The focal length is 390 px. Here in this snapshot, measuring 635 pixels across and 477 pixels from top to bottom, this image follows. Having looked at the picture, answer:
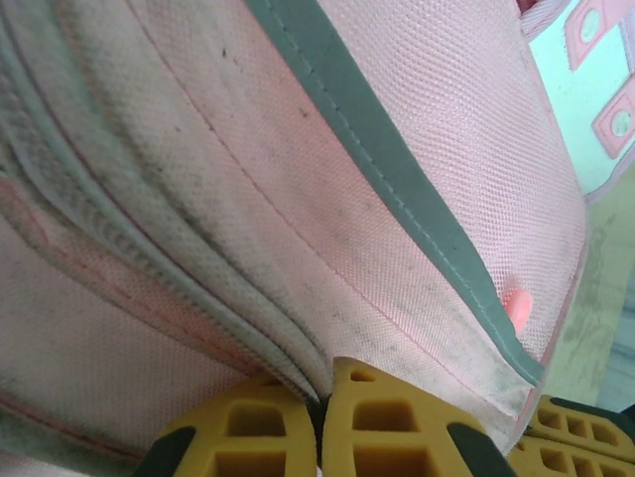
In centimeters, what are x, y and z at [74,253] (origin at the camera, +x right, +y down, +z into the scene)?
(-3.9, 0.3, 6.3)

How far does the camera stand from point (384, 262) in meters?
0.107

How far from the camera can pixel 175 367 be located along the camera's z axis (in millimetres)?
75

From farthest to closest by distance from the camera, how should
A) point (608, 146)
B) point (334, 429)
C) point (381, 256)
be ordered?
1. point (608, 146)
2. point (381, 256)
3. point (334, 429)

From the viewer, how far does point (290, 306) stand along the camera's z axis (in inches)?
3.03

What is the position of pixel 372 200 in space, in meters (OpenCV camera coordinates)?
(0.015, -0.009, 0.100)

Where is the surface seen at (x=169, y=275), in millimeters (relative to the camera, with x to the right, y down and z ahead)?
(-24, 7, 65)

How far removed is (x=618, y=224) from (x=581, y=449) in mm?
440

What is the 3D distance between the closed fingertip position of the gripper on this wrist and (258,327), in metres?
0.030

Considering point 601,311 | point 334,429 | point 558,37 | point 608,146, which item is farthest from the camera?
point 601,311

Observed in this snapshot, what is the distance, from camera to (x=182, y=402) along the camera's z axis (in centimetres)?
7.8

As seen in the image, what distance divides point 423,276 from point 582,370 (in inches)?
22.48

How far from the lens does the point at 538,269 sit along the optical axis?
16.3cm

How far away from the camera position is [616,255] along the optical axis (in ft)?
1.721

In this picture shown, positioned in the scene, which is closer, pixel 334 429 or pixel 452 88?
pixel 334 429

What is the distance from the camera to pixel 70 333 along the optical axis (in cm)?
6.8

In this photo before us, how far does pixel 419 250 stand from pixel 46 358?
9.1 centimetres

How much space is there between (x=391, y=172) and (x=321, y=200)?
0.070 ft

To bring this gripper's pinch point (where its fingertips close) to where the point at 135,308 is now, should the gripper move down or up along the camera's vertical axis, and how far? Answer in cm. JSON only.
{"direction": "up", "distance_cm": 2.1}

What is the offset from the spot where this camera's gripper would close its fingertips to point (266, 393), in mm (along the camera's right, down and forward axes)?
(-10, -4, -19)

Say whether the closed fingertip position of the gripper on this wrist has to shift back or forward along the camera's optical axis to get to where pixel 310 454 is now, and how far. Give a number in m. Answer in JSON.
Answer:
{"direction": "back", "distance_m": 0.037}

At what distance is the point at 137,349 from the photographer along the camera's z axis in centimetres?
7.2

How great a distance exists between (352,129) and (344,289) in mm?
40

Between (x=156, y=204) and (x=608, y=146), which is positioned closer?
(x=156, y=204)

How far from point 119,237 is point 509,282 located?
0.458 ft

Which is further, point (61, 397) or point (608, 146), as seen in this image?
point (608, 146)

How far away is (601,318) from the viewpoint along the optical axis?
54.1 cm
